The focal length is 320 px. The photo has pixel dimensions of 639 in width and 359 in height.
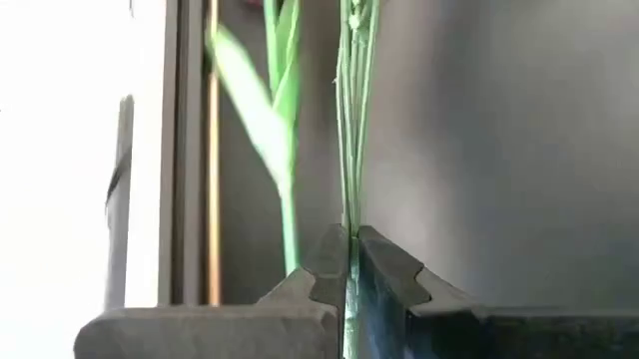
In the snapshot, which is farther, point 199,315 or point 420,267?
point 420,267

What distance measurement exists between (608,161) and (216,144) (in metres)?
0.226

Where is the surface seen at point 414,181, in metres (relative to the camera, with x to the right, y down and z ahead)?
(0.051, 0.000, 0.179)

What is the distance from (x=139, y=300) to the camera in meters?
0.142

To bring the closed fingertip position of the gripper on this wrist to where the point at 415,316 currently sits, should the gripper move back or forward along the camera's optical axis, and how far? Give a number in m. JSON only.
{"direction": "back", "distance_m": 0.055}

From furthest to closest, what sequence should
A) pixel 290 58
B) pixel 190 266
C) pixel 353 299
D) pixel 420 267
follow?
pixel 290 58 > pixel 190 266 > pixel 353 299 > pixel 420 267

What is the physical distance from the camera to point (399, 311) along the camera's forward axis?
2.36 inches

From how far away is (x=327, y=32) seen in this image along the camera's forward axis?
0.184 m

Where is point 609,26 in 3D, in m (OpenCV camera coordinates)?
(0.186, -0.101, 0.208)

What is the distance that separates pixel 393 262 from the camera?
0.250 feet

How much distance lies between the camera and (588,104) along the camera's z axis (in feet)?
0.641

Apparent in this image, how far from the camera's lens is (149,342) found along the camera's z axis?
3.5 centimetres

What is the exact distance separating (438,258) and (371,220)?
0.134ft

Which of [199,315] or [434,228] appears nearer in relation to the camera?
[199,315]

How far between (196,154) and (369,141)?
92mm

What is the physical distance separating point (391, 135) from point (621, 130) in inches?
5.58

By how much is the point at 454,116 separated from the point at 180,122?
0.496 feet

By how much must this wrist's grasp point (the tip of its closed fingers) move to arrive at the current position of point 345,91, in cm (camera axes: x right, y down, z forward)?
(-0.2, -4.9, -0.3)

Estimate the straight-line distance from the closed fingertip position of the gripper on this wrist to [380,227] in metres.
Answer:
0.067

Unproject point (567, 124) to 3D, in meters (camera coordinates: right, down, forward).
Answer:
(0.147, -0.035, 0.192)

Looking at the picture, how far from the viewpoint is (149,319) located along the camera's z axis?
0.034 meters

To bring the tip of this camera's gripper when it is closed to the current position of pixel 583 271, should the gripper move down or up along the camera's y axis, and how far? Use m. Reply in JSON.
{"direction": "down", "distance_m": 0.030}

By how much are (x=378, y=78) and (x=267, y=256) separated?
0.119 meters

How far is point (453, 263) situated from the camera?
0.172 m

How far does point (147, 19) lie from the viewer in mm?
171

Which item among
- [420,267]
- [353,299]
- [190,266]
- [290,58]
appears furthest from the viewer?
[290,58]

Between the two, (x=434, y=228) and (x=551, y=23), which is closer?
(x=434, y=228)
